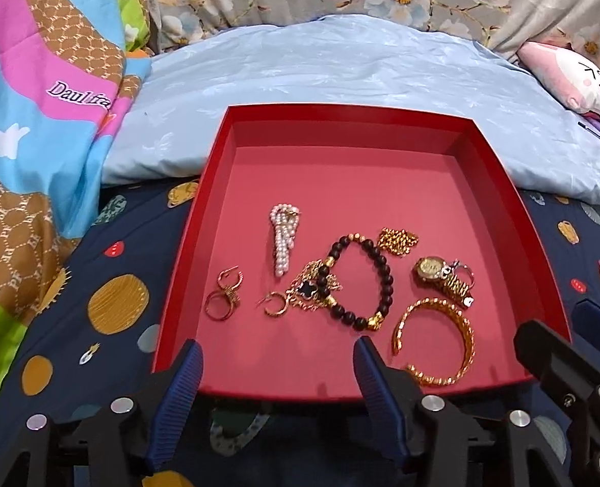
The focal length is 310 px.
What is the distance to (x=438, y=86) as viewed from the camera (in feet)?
1.620

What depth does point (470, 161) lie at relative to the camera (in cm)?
27.2

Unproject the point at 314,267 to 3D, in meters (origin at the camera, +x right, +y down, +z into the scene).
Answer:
(0.010, 0.017, 0.219)

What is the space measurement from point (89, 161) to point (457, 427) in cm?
39.6

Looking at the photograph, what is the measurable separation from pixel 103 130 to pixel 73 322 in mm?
265

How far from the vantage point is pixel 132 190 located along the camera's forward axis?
1.081 feet

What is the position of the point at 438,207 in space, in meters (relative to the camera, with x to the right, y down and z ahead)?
(0.122, -0.033, 0.257)

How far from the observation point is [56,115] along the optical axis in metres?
0.309

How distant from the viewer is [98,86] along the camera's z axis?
371 mm

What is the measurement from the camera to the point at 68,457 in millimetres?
49

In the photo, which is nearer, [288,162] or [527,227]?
[527,227]

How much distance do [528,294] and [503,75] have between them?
2.912 feet

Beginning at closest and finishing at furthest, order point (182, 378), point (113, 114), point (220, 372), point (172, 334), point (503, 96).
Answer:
1. point (182, 378)
2. point (172, 334)
3. point (220, 372)
4. point (113, 114)
5. point (503, 96)

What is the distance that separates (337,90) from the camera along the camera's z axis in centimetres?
43.2

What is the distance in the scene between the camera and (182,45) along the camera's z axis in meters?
0.863

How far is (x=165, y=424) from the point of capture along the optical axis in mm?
70

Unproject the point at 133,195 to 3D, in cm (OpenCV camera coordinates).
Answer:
(-19.1, -5.8, 32.4)

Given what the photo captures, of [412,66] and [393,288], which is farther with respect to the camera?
[412,66]

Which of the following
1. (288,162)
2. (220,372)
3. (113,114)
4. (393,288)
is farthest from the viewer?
(113,114)

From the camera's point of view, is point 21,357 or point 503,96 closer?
point 21,357

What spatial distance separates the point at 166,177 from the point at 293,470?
12.67 inches

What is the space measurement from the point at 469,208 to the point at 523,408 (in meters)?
0.178

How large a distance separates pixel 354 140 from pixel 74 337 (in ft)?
1.003
